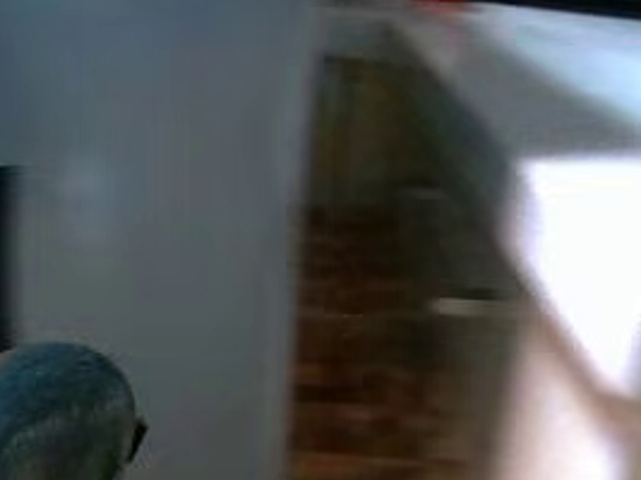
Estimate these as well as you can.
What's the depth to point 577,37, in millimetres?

In camera coordinates, point 577,37 has a depth of 768 millimetres.

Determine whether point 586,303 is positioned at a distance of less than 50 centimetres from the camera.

Yes

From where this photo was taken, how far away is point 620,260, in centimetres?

The distance between the lens and point 620,260 is 27.3 centimetres.

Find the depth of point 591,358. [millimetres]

The camera is separated from point 591,358 by 291 millimetres.

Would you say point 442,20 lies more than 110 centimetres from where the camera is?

No

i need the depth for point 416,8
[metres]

From the viewpoint of this photo, point 416,8 is 0.850 metres away.

